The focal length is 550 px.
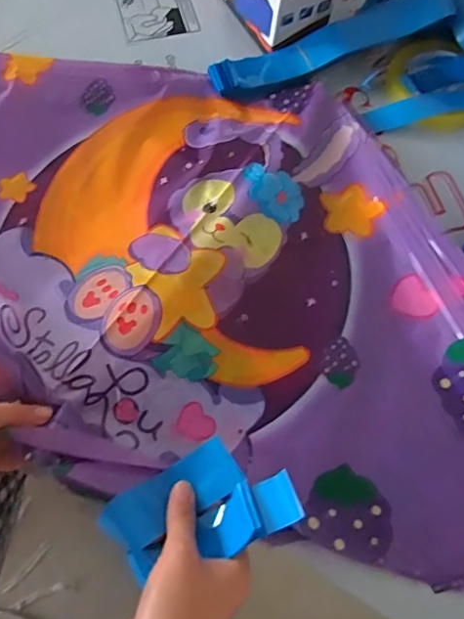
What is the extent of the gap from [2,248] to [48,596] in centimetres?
56.8

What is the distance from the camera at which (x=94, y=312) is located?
0.48m

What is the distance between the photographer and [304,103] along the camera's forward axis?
1.940ft

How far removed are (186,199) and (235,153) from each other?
0.254 feet

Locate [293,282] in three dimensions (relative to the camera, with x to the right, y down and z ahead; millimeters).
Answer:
(57, -27, 526)

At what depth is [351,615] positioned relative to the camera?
0.44 meters

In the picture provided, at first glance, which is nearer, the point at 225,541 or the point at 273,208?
the point at 225,541

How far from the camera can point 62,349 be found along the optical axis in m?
0.47

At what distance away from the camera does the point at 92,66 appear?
58.5 centimetres

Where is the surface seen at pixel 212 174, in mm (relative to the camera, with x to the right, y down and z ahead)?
(-21, -137, 547)

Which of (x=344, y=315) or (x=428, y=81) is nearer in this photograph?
(x=344, y=315)

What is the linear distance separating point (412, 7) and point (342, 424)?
0.46 meters

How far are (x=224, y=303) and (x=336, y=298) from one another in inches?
4.21

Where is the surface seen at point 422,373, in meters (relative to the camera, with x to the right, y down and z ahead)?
(0.166, 0.054, 0.509)

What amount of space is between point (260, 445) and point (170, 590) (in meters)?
0.15

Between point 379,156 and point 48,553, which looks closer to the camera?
point 379,156

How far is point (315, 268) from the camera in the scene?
53.3 centimetres

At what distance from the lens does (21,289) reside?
0.50 metres

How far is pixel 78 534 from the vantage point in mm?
854

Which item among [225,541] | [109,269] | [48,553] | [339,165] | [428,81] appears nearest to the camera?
[225,541]

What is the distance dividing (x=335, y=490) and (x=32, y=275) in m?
0.33

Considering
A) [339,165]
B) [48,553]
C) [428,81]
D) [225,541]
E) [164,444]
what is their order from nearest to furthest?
[225,541]
[164,444]
[339,165]
[428,81]
[48,553]

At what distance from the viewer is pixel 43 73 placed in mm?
574
